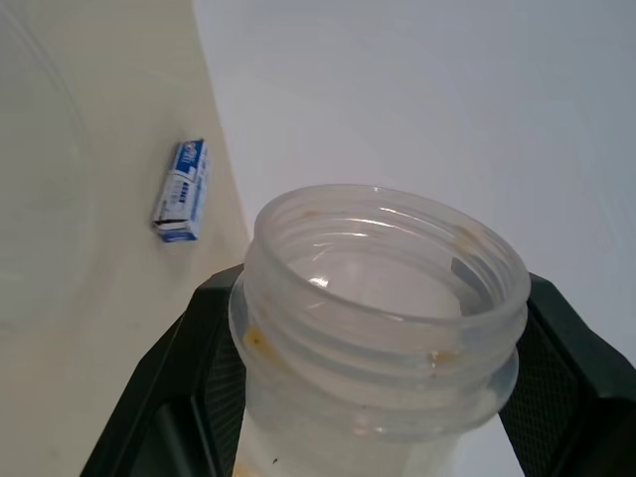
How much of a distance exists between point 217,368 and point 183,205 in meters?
0.377

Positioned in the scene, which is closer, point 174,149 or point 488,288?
point 488,288

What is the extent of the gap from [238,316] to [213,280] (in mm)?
13

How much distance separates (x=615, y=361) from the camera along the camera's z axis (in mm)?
61

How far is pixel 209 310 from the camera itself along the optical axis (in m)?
0.070

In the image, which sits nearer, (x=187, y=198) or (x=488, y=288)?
(x=488, y=288)

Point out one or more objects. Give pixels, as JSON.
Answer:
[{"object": "clear wide-mouthed jar", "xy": [383, 299]}]

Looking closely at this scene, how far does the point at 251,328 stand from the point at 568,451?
0.182 feet

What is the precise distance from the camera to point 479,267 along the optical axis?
78 mm

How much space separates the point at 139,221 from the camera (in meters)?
0.378

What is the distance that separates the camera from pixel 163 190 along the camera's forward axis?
0.427m

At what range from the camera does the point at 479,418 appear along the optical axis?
6.9cm

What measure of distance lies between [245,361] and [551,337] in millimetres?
52

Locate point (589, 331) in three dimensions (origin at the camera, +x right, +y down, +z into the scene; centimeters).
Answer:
(4.8, 1.6, 6.6)

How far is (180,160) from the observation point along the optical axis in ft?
1.523

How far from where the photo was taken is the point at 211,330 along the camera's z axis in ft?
0.214

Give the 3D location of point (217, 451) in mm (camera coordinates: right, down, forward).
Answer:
(-16, 35, 63)
